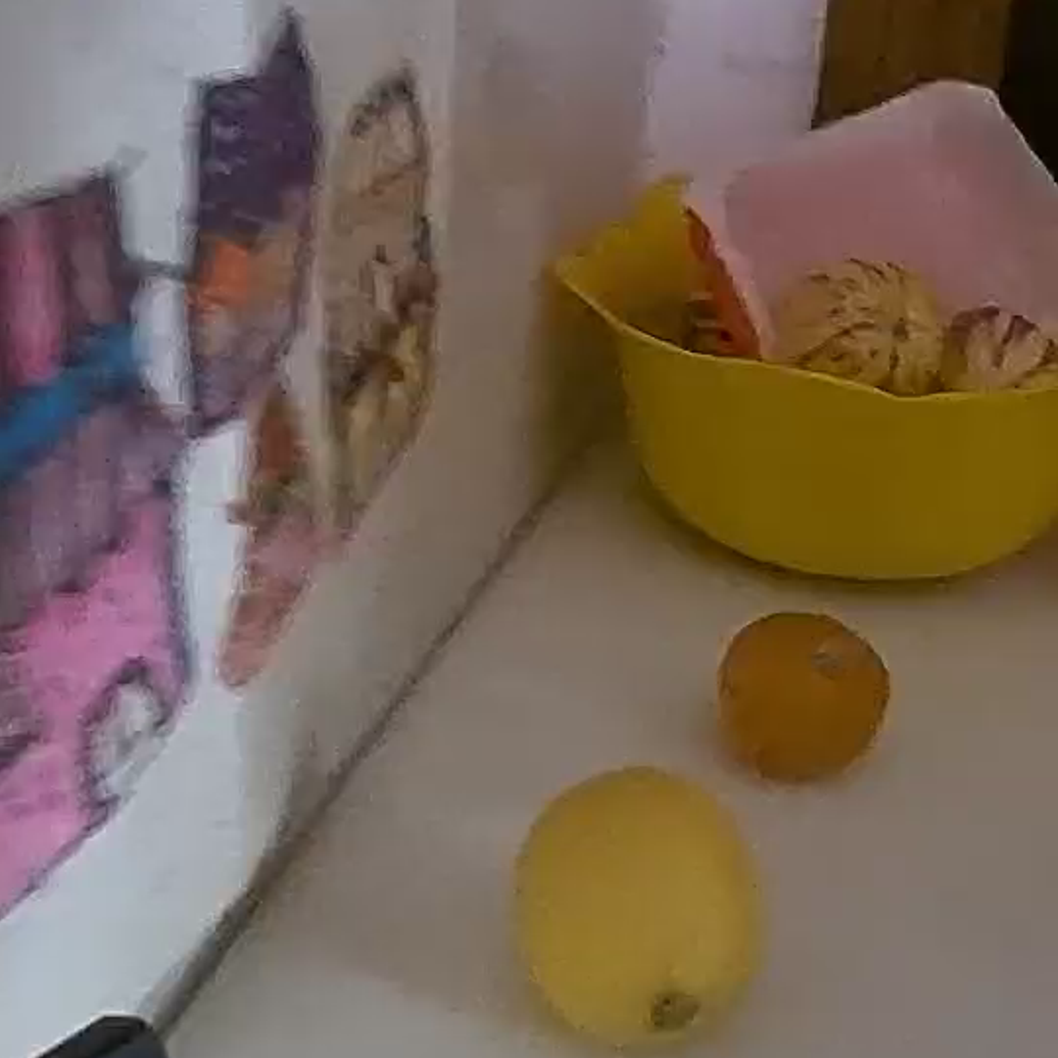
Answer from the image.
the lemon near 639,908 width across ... 51 mm
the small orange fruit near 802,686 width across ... 48 mm
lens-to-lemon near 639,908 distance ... 288 mm
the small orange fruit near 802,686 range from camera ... 391 mm
